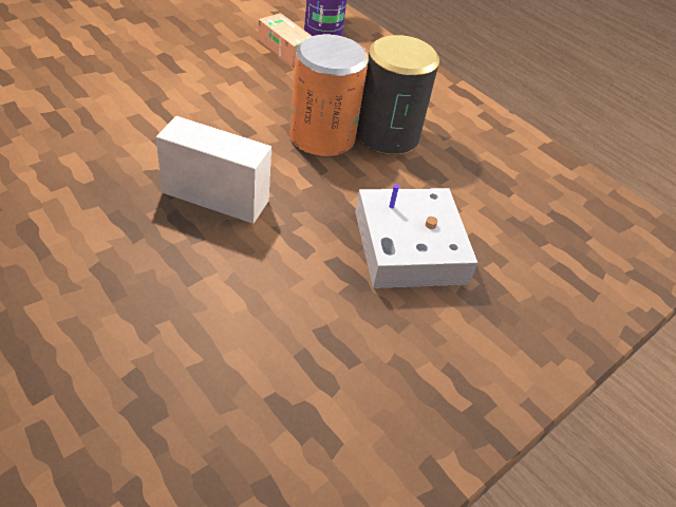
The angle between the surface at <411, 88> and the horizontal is 90°.
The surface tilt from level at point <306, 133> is 90°.
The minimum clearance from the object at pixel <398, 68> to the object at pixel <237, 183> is 0.143 m.
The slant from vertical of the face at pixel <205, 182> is 0°.
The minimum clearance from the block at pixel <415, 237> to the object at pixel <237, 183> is 0.088 m.
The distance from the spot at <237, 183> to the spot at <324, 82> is 0.138 m.
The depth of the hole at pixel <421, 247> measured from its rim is 0.006 m.
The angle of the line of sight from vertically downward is 43°.
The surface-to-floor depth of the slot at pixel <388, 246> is 0.013 m.
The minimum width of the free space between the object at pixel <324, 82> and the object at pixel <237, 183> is 0.086 m.
